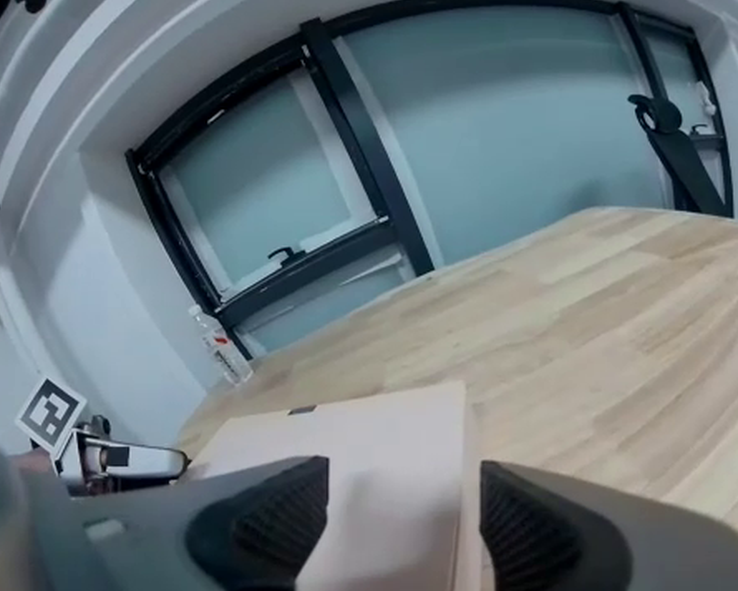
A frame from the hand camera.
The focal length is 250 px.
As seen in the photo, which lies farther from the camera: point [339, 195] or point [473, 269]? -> point [339, 195]
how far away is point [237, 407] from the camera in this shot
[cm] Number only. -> 48.2
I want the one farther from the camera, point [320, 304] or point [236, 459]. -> point [320, 304]
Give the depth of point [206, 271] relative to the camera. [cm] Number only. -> 106.6
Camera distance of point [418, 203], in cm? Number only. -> 100.1
